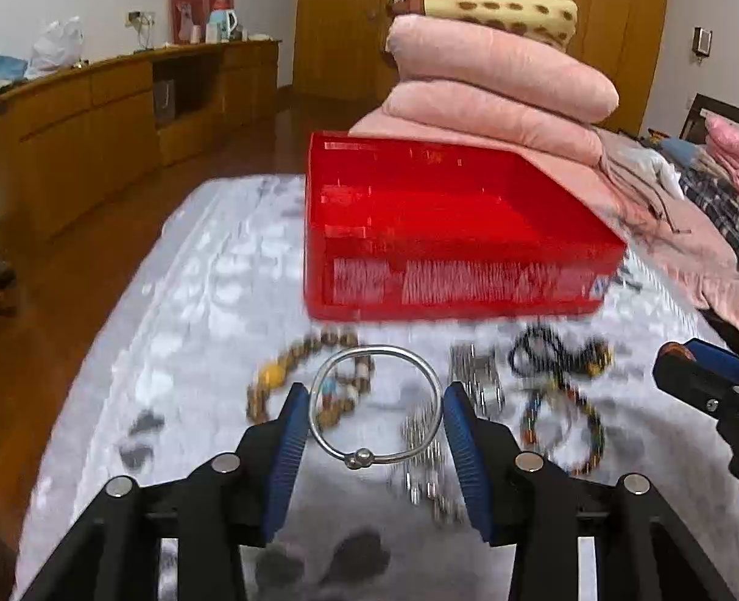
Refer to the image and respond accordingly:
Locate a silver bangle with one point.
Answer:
(360, 458)

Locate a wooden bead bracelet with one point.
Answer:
(304, 368)

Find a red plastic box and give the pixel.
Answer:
(456, 228)

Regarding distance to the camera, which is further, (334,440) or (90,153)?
(90,153)

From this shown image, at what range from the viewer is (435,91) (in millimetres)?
869

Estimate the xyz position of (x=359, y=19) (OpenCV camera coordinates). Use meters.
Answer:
(-0.119, -2.786, 2.950)

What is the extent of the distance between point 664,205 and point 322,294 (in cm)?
97.0

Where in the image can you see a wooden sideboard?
(121, 112)

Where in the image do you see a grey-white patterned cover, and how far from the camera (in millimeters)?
(194, 307), 243 millimeters

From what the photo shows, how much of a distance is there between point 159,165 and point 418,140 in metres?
1.684

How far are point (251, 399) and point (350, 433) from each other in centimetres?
5.4

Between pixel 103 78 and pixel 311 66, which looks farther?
pixel 311 66

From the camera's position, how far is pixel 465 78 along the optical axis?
0.839m

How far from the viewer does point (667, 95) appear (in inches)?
81.01

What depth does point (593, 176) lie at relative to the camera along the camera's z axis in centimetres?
83.7

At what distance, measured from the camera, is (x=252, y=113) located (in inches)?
89.57

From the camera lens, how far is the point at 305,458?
17.1 cm

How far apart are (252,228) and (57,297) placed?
42.48 inches

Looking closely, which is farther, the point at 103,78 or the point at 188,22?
the point at 188,22

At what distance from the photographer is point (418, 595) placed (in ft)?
0.398

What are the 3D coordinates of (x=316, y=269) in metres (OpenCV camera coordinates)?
(-0.032, -0.019, 0.222)

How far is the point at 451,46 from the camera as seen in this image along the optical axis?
0.778 metres
